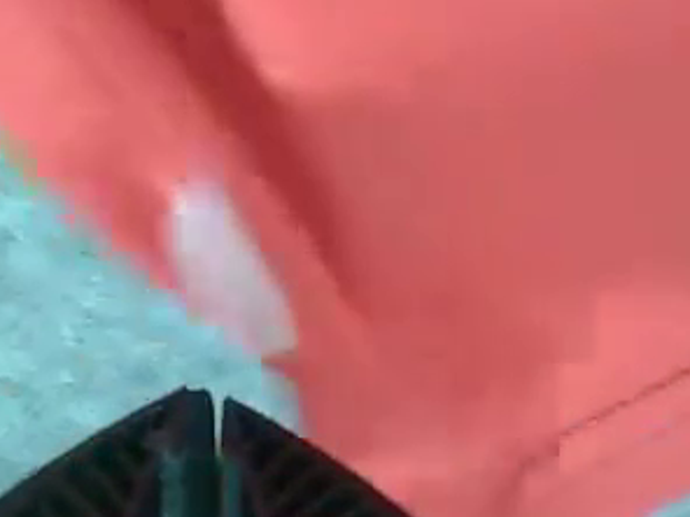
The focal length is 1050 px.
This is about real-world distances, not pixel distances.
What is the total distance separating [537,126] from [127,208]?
0.058 metres

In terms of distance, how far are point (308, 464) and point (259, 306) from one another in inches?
1.66

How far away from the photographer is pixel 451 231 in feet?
0.465

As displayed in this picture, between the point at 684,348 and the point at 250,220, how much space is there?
0.064 meters

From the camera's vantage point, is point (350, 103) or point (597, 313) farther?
point (597, 313)

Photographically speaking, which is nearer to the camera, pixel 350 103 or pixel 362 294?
pixel 350 103

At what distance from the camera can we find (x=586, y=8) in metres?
0.114

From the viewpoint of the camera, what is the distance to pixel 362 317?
0.157 metres

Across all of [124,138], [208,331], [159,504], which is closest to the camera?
[159,504]

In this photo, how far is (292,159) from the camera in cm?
13.6

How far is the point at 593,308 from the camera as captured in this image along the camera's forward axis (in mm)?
148

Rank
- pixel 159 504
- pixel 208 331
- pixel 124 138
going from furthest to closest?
1. pixel 208 331
2. pixel 124 138
3. pixel 159 504

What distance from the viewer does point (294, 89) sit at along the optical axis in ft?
0.419

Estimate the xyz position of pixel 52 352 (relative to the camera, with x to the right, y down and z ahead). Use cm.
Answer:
(-5.0, 1.6, 17.6)

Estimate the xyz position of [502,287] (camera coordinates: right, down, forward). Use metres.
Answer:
(0.022, 0.004, 0.148)

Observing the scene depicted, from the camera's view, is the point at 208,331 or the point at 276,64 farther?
the point at 208,331

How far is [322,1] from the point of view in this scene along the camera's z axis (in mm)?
118

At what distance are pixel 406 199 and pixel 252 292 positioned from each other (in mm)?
30

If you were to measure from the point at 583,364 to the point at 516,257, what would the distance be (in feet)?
0.080

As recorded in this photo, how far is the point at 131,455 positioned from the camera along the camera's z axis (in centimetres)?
11.7

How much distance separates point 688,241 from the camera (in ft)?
0.448

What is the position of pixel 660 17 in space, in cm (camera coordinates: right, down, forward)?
(3.3, -2.6, 11.4)
